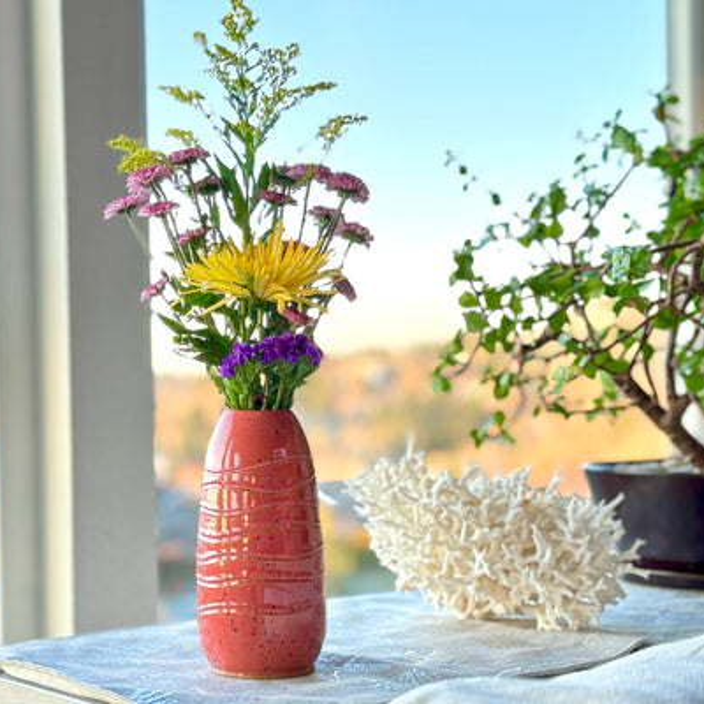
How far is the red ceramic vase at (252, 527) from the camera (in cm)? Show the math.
Endpoints: (262, 409), (262, 679)
Real size ≈ 23.5 cm
Size in the image = 679 − 409 = 270 px
Focal length ≈ 1190 px
Distance from the camera = focal length × real size / size in the image = 1190 × 23.5 / 270 = 103.6 cm
